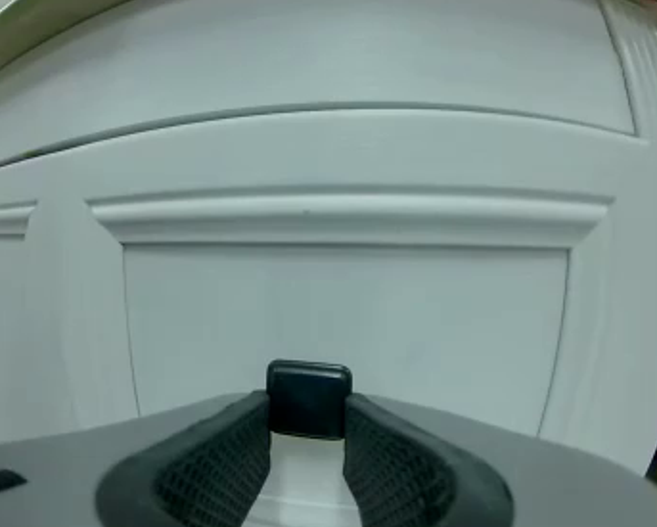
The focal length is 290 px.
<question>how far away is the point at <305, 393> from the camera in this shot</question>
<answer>Roughly 10.4 cm</answer>
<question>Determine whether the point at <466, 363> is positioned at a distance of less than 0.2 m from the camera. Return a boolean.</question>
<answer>True</answer>
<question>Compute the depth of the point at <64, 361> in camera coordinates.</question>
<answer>Roughly 13.3 cm</answer>
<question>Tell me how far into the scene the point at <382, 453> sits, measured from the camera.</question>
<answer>Roughly 7.9 cm</answer>
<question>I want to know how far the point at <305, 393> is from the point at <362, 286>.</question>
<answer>Roughly 4.8 cm</answer>
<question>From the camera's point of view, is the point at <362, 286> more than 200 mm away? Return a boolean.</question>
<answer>False</answer>
